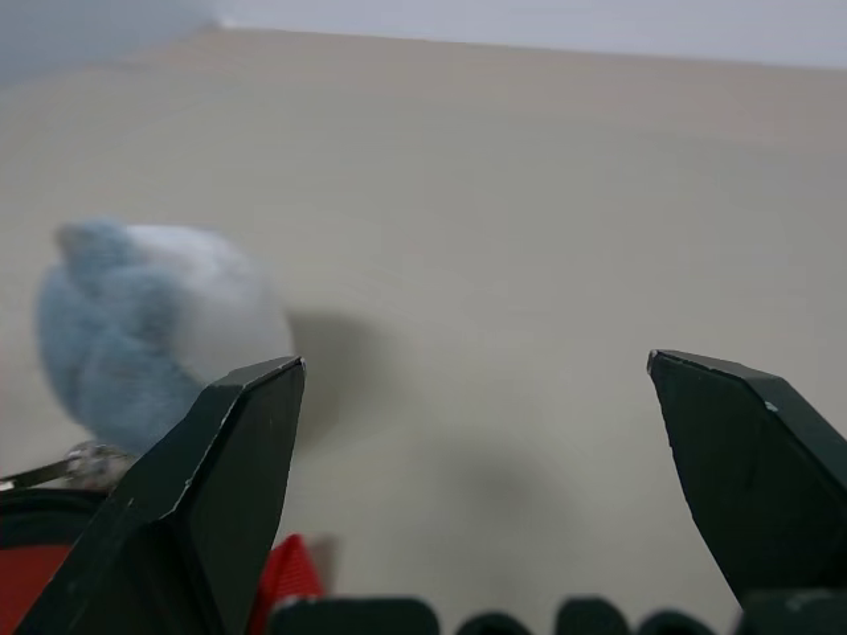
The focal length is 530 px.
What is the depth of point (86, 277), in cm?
12.6
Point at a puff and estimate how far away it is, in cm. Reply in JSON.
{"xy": [144, 331], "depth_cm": 12.6}
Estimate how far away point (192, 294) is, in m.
0.14
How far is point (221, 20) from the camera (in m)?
0.78
